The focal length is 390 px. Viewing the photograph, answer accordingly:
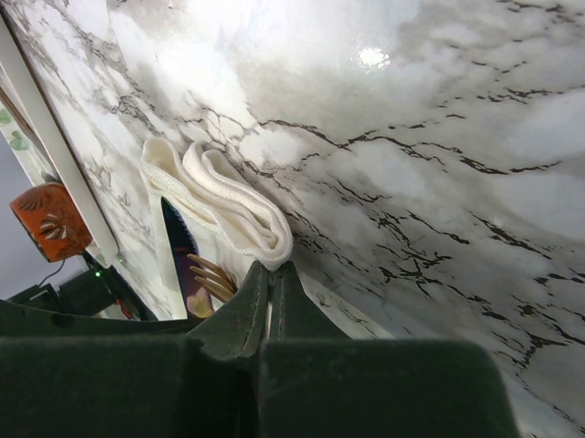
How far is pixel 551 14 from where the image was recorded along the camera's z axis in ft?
0.19

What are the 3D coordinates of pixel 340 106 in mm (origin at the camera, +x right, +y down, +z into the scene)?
(12, -29, 99)

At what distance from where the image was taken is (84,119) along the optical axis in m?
0.28

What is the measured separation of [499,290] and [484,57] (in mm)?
52

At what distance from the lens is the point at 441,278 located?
102 millimetres

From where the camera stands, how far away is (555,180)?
0.230ft

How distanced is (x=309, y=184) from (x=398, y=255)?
36 mm

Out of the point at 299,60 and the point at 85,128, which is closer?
the point at 299,60

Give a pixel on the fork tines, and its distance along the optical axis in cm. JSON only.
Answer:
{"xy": [211, 277], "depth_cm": 18.7}

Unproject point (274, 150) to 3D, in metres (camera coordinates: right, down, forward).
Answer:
(-0.006, -0.023, 0.128)

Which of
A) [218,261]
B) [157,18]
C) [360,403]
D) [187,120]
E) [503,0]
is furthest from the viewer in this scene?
[218,261]

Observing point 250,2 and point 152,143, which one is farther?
point 152,143

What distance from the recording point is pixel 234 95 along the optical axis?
0.13m

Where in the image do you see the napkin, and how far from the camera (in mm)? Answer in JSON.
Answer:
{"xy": [231, 191], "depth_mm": 146}

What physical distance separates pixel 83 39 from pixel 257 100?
145 mm

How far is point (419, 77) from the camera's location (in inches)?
3.14

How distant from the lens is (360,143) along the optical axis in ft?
0.33

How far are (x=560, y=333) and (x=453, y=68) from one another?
62 millimetres

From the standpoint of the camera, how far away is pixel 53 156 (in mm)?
349
